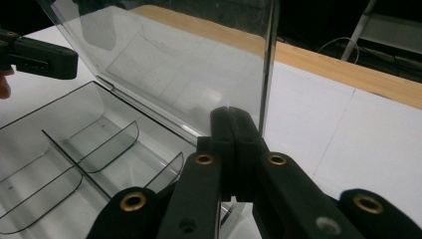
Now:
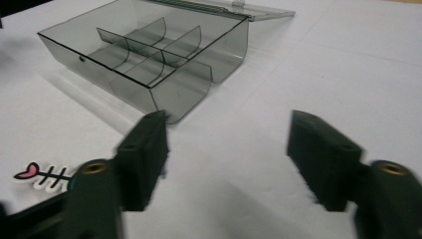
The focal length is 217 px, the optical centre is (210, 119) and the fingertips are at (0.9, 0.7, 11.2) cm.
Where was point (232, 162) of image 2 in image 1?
out of view
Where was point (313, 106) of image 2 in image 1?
out of view
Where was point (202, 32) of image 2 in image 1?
[185, 160]
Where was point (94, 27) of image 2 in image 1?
[37, 129]
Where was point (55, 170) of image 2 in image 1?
out of view
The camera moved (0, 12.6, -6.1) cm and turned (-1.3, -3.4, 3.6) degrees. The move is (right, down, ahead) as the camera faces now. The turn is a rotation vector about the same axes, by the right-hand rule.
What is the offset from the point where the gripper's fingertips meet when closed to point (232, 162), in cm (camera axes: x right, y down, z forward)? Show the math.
In image 1: out of view, so can't triangulate
Depth by eye ≈ 14.6 cm
Right of the camera = (x − centre x) × depth ÷ focal length = (232 − 210) × 14.6 ÷ 217 = 1.5 cm
Down from the camera = (y − centre y) × depth ÷ focal length = (162 − 119) × 14.6 ÷ 217 = 2.9 cm
Offset = (right, down, depth) − fingertips = (1.5, 2.9, 14.6) − (0.9, 0.7, 11.2) = (0.6, 2.2, 3.4) cm
Would closing now pinch that exact spot? no
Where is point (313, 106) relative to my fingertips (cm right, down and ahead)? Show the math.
In image 1: out of view, so can't triangulate
Depth by eye ≈ 17.4 cm
Right of the camera = (x − centre x) × depth ÷ focal length = (313 − 210) × 17.4 ÷ 217 = 8.3 cm
Down from the camera = (y − centre y) × depth ÷ focal length = (106 − 119) × 17.4 ÷ 217 = -1.0 cm
Offset = (right, down, depth) − fingertips = (8.3, -1.0, 17.4) − (0.9, 0.7, 11.2) = (7.4, -1.7, 6.2) cm
Would closing now pinch that exact spot? no
